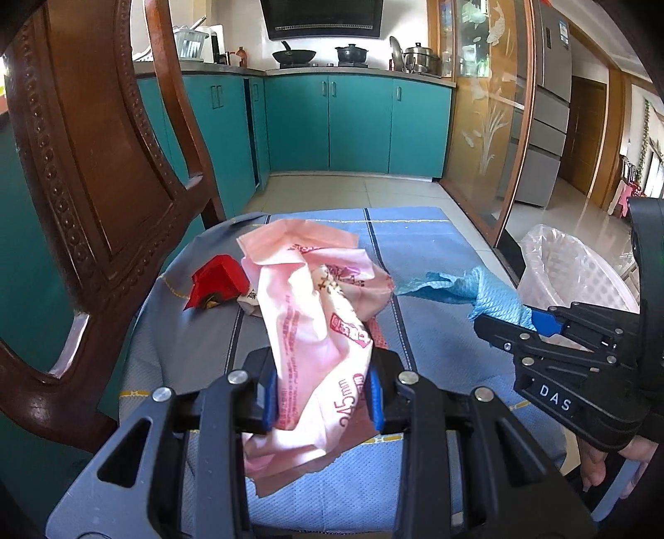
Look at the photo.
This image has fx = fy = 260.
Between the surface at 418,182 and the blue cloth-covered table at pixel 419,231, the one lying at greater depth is the surface at 418,182.
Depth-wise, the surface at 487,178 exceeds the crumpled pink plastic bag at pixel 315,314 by 1.006 metres.
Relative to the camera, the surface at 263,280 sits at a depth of 0.107 metres.
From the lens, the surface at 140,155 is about 0.206 metres away.
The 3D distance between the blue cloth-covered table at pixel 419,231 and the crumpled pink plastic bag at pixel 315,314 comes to 0.321 metres.
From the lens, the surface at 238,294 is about 0.260 metres away.
